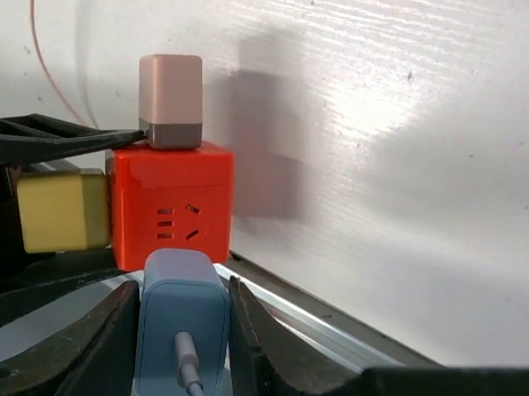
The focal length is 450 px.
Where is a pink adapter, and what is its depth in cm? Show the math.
Pixel: (169, 99)
Edges: (169, 149), (171, 55)
Size in the image = √((171 - 169)² + (149 - 55)²) = 94 px
Real size ≈ 4.3 cm
Distance = focal length · real size / size in the image = 450 · 4.3 / 94 = 20.6 cm
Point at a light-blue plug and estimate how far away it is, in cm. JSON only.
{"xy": [181, 306], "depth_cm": 13.1}
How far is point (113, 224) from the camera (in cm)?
23.4
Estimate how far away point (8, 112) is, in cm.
43.7
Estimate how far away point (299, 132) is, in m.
0.248
